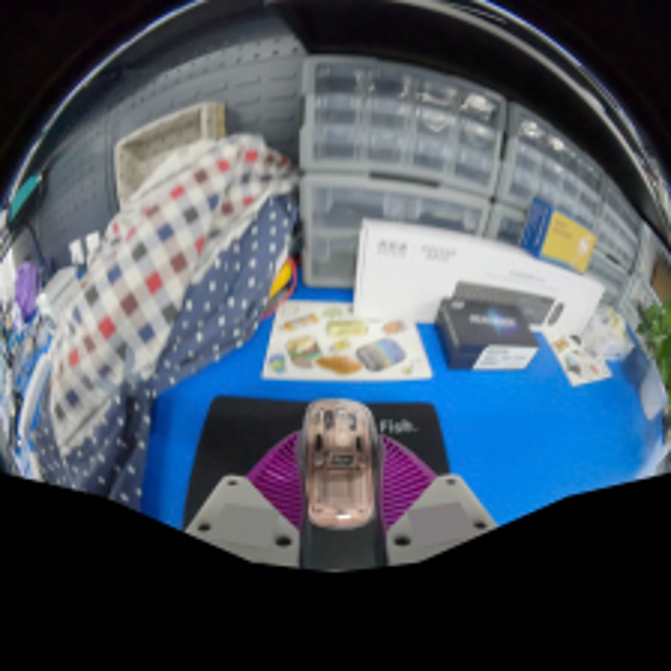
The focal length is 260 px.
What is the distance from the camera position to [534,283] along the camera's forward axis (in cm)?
32.5

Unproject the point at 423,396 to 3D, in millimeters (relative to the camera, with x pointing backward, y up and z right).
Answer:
(-300, -75, 106)

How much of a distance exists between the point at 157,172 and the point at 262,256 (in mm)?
237

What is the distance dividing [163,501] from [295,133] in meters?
0.604

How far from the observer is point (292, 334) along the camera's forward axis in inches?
14.48

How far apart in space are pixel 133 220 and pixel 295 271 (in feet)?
0.925

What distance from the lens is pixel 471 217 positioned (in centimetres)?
33.1

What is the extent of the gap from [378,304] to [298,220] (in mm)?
178

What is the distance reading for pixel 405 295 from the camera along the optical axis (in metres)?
0.361

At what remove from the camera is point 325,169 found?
1.009 ft

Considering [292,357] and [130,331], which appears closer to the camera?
[130,331]

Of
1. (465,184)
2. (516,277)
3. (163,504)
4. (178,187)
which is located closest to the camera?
(163,504)

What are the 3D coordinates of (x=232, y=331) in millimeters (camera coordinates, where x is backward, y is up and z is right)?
(-317, 5, -133)

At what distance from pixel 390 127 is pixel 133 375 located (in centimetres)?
44.4

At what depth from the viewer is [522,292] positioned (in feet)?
1.114

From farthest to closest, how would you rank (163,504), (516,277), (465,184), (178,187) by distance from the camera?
1. (516,277)
2. (465,184)
3. (178,187)
4. (163,504)

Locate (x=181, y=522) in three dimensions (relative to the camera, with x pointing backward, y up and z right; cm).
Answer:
(-16.9, -18.6, -15.4)

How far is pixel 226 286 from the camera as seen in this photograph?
0.967ft

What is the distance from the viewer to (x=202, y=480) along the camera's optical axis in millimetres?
207

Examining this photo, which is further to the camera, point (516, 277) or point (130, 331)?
point (516, 277)

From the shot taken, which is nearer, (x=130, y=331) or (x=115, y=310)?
(x=115, y=310)

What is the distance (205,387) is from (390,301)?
0.279m

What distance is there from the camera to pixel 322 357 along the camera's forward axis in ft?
1.112
